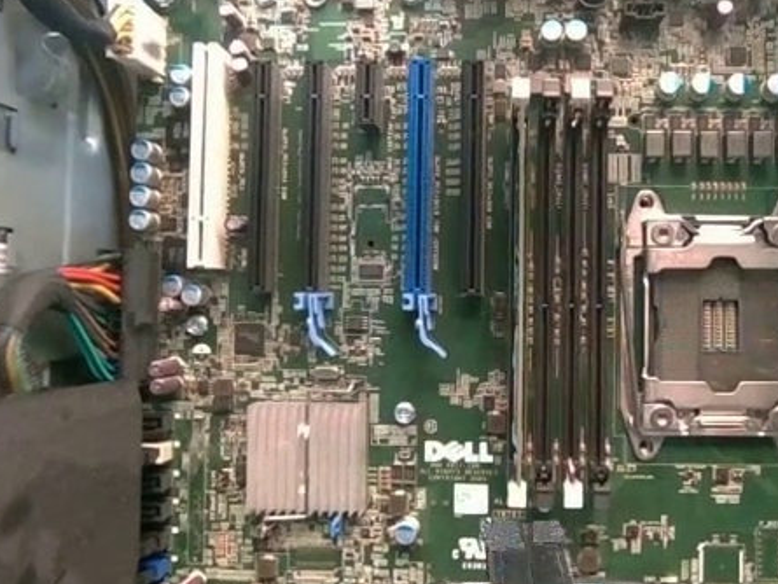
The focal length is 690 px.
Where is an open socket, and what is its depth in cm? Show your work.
Pixel: (714, 313)
Edges: (722, 215), (722, 436)
Apparent span = 436 - 215 = 221 px
True span ≈ 8.4 cm
Depth = focal length * true span / apparent span = 690 * 8.4 / 221 = 26.2 cm
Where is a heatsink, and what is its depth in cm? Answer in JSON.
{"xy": [305, 457], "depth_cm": 26.1}
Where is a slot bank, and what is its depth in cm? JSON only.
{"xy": [567, 287], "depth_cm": 26.8}
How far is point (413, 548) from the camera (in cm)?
26.7
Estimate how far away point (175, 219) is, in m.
0.27
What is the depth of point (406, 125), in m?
0.27
